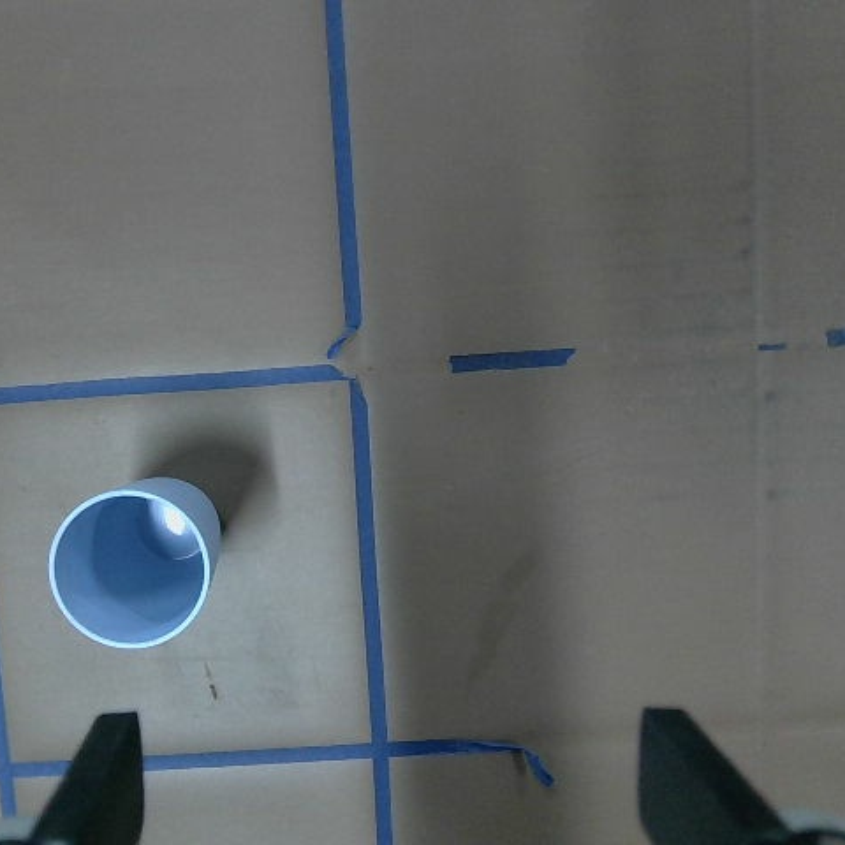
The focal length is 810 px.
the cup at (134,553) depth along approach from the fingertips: 324 millimetres
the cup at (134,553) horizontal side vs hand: Left
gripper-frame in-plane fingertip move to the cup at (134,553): Left 131 millimetres / down 54 millimetres
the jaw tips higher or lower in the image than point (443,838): Higher
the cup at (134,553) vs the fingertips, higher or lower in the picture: Higher
